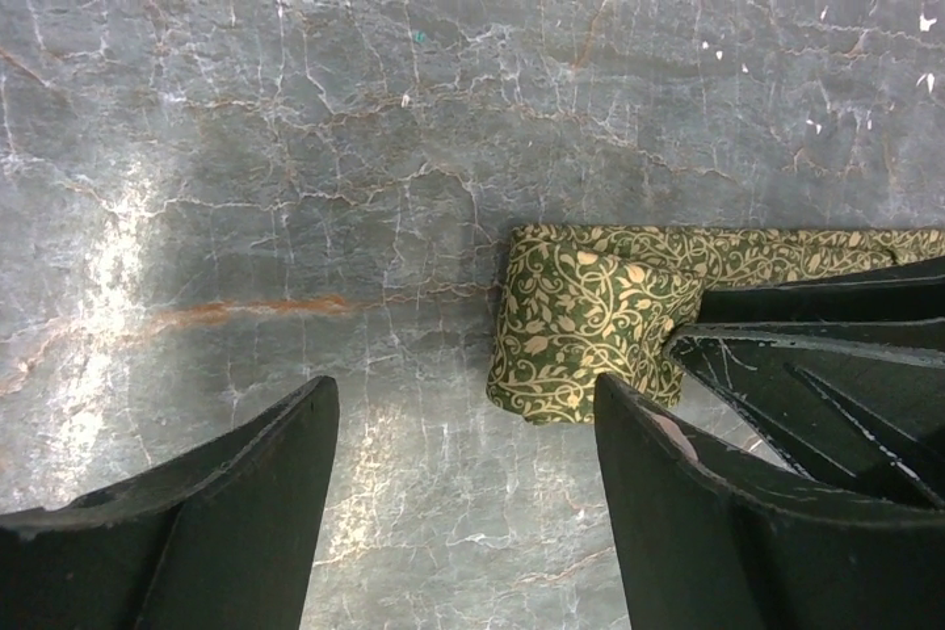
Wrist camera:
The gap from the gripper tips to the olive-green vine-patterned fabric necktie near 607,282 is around 5 cm.
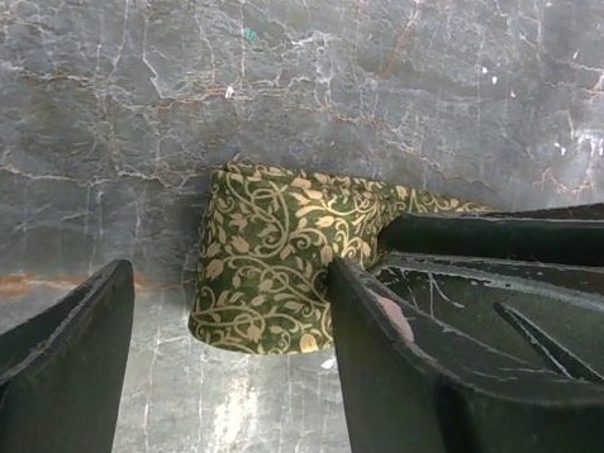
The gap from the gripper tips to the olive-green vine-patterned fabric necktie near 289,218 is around 2 cm.
